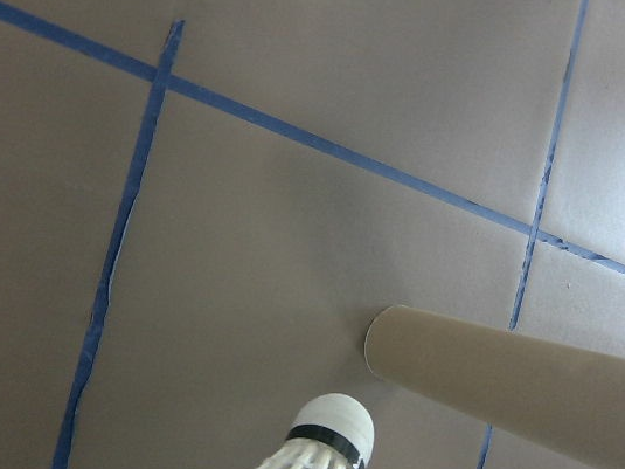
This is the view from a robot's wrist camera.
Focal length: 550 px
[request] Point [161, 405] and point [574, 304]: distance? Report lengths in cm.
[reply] Best guess: 45.4 centimetres.
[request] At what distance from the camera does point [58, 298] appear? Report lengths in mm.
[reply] Estimated at 329 millimetres.
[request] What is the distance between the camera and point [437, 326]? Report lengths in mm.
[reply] About 401 millimetres from the camera.
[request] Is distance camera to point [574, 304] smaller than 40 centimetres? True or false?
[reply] false
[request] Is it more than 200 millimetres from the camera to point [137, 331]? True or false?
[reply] true
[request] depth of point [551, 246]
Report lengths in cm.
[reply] Approximately 57.2 centimetres.
